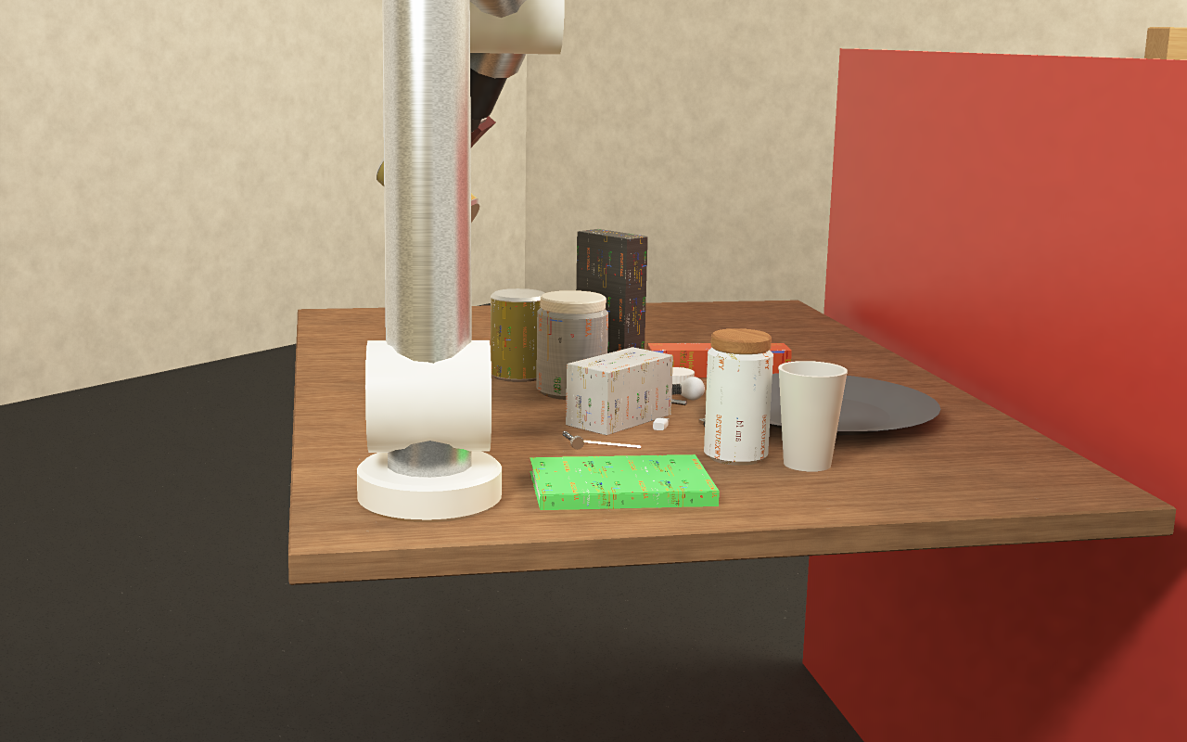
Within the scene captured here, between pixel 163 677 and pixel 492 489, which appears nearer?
pixel 492 489

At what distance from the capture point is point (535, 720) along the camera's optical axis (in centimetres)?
232.3

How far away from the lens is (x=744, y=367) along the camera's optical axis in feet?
4.64

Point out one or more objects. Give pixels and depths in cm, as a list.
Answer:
- can (514, 334): 175.5 cm
- book (621, 482): 133.3 cm

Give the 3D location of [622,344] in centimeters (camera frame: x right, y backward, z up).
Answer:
(3.8, -178.8, 3.4)

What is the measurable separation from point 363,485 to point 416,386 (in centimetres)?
11.3

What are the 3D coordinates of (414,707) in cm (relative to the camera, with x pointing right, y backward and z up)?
(-30.5, -235.9, -57.5)

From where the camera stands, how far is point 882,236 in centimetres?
214.5

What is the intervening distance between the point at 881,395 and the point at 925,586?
1.486ft

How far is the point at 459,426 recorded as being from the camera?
125.7cm

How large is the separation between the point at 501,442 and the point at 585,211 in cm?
436.5

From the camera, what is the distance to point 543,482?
132.8cm

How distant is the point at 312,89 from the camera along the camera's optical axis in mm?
4949

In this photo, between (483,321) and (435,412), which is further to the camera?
(483,321)

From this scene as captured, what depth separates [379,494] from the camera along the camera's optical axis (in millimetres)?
1261

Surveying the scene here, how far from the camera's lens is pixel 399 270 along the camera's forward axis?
4.121ft

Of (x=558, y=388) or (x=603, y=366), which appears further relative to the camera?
(x=558, y=388)

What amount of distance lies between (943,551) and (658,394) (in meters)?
0.60
